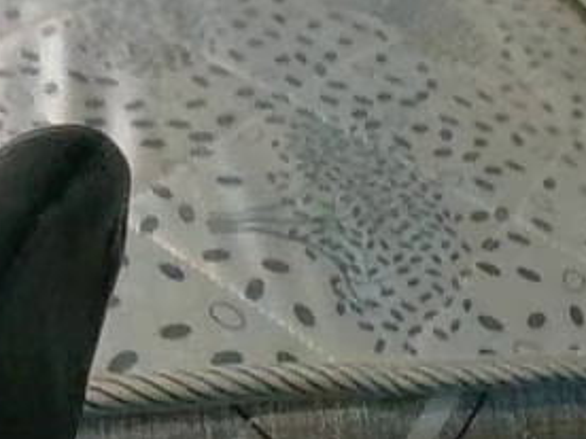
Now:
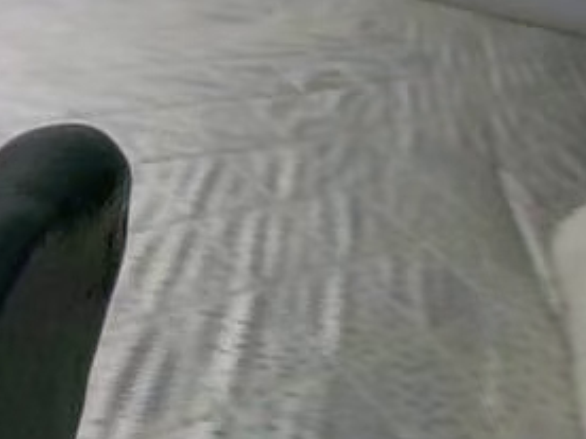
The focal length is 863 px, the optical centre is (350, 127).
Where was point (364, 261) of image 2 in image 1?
out of view
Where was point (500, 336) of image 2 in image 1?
out of view
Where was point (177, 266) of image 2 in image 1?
out of view
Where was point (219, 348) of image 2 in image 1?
out of view
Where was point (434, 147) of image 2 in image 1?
out of view
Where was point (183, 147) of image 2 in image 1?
out of view
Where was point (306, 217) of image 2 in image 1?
out of view
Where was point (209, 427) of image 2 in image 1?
out of view
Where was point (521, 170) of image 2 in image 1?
out of view
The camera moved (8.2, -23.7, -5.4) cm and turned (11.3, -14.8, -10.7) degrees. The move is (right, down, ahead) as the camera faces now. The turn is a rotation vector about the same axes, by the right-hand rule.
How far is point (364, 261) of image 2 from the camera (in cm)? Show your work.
Same point in image 1: out of view, so can't triangulate
Depth by eye: about 75.2 cm
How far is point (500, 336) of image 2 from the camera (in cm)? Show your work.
Same point in image 1: out of view, so can't triangulate
Depth by eye: about 71.5 cm
